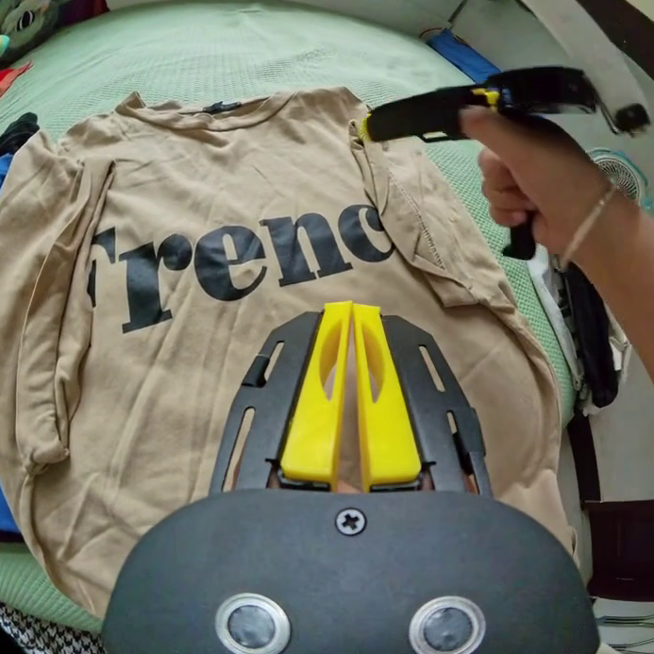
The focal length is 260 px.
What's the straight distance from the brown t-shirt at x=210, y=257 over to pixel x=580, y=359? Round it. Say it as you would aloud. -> Nineteen inches.
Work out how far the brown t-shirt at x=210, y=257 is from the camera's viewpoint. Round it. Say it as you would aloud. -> Eight inches.
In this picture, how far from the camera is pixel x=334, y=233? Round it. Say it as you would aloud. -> Ten inches.
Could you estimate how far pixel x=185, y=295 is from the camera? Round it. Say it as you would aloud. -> Eight inches.
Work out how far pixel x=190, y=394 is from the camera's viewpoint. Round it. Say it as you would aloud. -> Seven inches.
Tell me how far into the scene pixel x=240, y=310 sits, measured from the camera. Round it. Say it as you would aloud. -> Eight inches.
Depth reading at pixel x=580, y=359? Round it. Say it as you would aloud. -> Eleven inches.
